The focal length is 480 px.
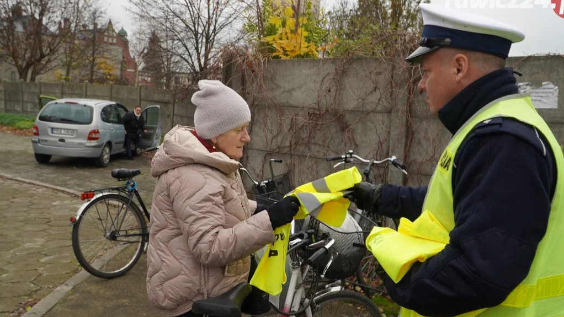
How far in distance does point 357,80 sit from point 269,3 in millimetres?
2361

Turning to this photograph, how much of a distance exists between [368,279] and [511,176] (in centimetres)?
371

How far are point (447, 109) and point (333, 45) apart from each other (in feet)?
15.9

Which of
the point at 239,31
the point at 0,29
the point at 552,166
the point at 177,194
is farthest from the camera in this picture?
the point at 0,29

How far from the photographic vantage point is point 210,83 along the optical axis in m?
2.56

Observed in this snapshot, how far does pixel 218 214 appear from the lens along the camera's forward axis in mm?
2216

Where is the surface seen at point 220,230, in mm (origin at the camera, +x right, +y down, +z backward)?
(-282, 331, -2181)

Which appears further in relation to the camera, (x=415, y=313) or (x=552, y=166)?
(x=415, y=313)

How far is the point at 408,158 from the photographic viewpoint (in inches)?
202

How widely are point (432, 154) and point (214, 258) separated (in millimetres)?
3401

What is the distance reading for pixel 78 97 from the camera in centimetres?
2076

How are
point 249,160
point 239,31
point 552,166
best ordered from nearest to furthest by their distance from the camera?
point 552,166
point 249,160
point 239,31

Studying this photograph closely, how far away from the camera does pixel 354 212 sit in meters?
4.18

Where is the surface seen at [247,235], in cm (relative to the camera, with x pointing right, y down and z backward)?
(-16, 35, -218)

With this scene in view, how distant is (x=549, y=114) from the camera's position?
4.32 m

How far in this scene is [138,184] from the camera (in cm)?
1003

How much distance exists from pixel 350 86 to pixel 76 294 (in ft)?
11.9

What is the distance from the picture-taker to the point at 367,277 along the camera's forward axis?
487 cm

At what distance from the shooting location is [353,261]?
3319 mm

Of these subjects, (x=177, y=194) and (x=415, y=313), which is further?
(x=177, y=194)

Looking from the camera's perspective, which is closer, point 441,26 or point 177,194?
point 441,26

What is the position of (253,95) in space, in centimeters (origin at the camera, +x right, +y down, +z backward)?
(-37, -83, -618)

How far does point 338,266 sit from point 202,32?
45.0 ft
